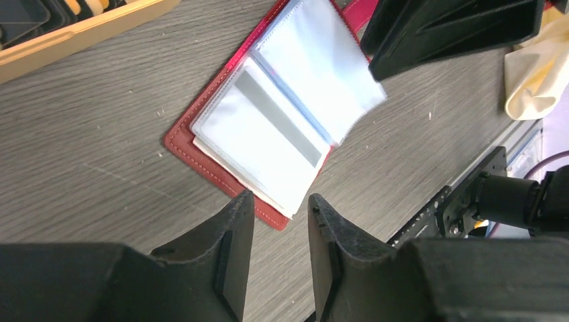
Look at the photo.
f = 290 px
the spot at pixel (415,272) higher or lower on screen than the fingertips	lower
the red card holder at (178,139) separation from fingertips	2.6 inches
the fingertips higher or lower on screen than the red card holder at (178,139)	lower
